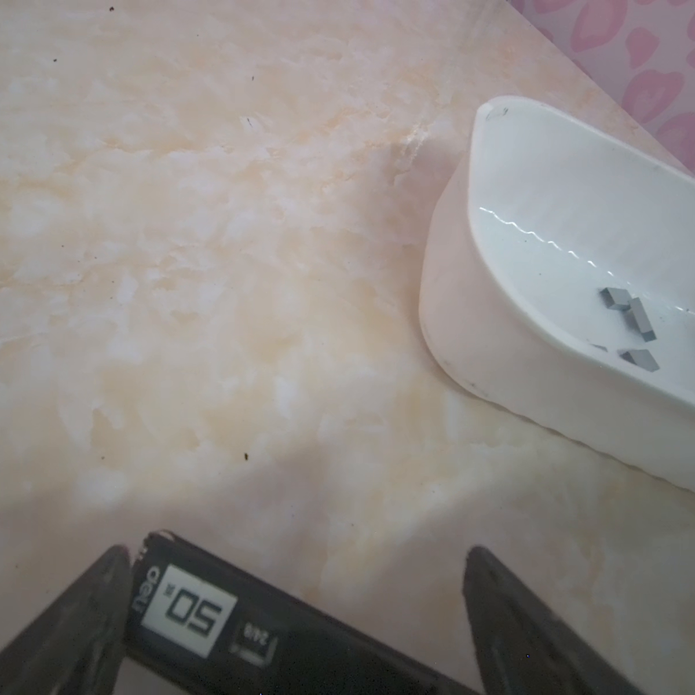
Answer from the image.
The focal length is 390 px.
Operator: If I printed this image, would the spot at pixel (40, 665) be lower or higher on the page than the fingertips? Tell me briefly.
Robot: The spot at pixel (40, 665) is lower in the image.
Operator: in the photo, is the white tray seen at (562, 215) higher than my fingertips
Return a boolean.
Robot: True.
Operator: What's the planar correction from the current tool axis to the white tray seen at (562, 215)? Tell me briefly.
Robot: 7.0 in right and 1.8 in up, then it's aligned.
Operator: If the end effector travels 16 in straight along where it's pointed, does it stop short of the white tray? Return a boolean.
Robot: False
